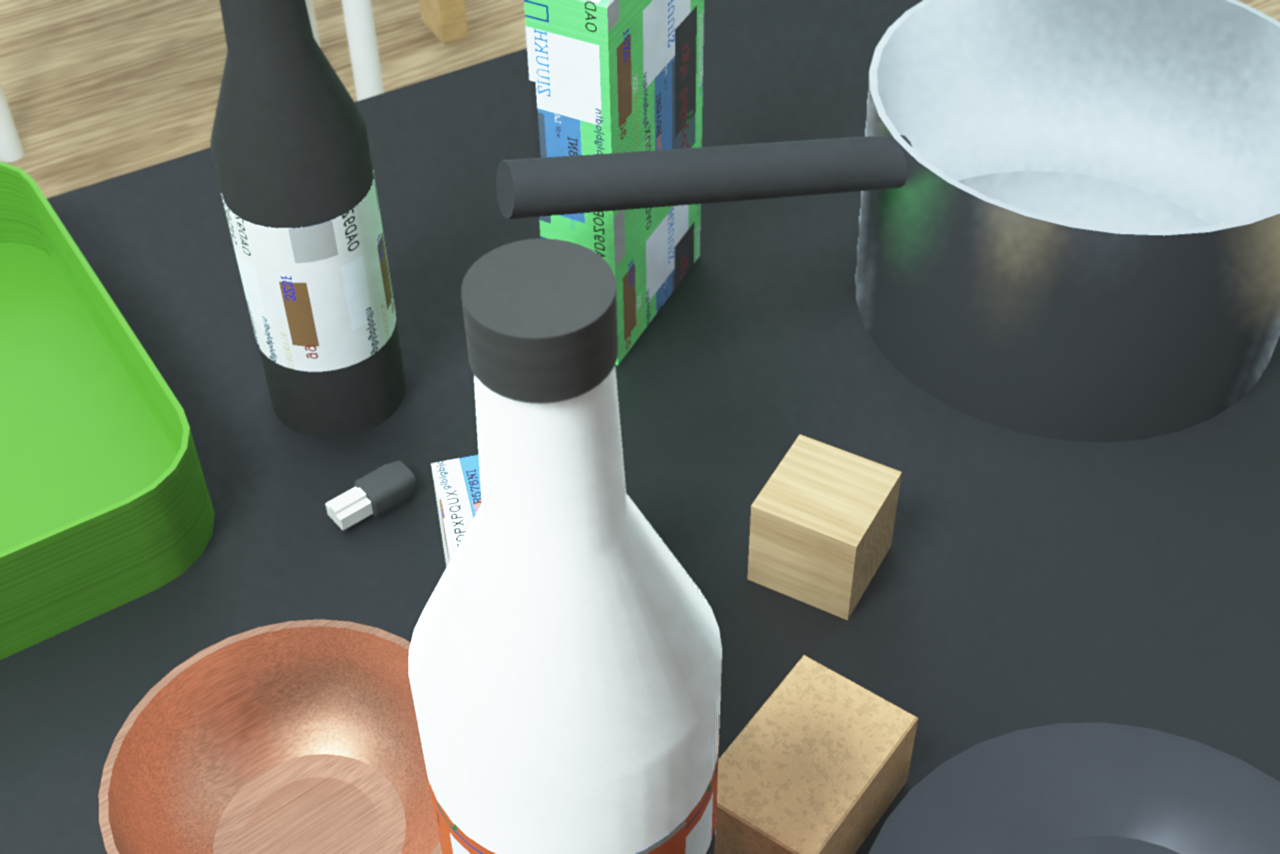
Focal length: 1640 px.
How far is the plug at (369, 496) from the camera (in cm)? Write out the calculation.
Physical span ≈ 3.7 cm
Edges: (332, 518), (411, 472)
Apparent span = √((411 − 332)² + (518 − 472)²) = 91 px
Depth = focal length × physical span / apparent span = 1640 × 3.7 / 91 = 66.7 cm
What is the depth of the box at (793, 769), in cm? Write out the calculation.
Physical span ≈ 5.7 cm
Edges: (741, 732), (873, 826)
Apparent span = √((873 − 741)² + (826 − 732)²) = 162 px
Depth = focal length × physical span / apparent span = 1640 × 5.7 / 162 = 57.7 cm
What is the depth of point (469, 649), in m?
0.369
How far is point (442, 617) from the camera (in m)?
0.378
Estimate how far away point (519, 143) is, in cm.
86.9
